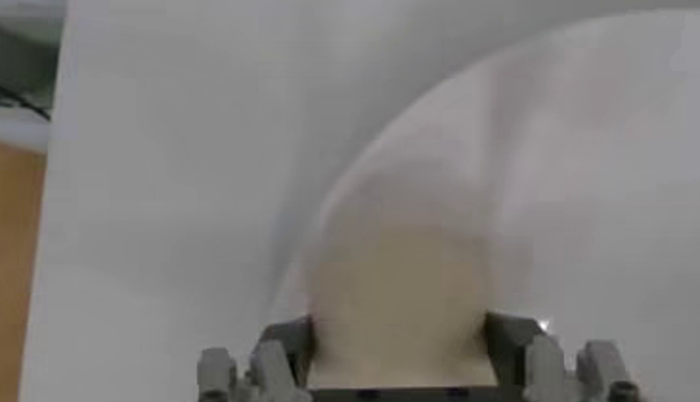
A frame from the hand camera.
**Checking: how far is the surface at (14, 14) from the surface at (121, 94), in centimeters?**
71.7

**Which one is more in the foreground, the pale baozi @ (398, 295) or the surface at (121, 94)?**
pale baozi @ (398, 295)

**Give me the depth of the surface at (192, 156). (in centimeters)**
27.9

**Depth of the surface at (119, 314) from the viewer, in centimeters?**
28.1

